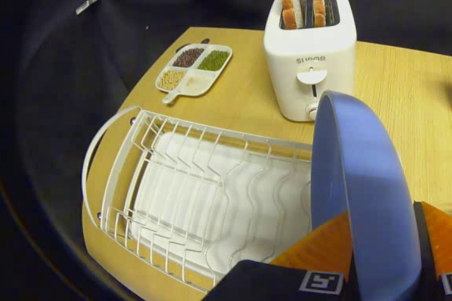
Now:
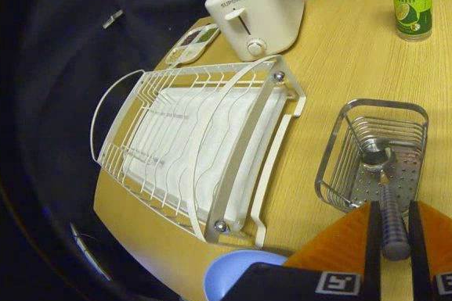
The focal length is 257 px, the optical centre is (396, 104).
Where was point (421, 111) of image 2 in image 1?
out of view
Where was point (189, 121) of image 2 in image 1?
[231, 193]
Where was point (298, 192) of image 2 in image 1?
hidden
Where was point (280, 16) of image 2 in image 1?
[353, 79]
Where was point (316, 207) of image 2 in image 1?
hidden
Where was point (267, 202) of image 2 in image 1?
hidden
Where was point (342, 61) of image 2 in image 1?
[413, 138]
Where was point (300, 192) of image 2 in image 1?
hidden
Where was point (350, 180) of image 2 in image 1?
out of view
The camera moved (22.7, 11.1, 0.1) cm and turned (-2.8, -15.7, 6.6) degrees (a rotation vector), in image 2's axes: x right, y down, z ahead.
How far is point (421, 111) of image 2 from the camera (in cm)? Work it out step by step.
In image 1: out of view, so can't triangulate
Depth ≈ 19.8 cm
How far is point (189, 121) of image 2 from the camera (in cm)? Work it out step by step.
In image 1: (231, 193)
Lens distortion: too large to triangulate
Depth ≈ 32.9 cm
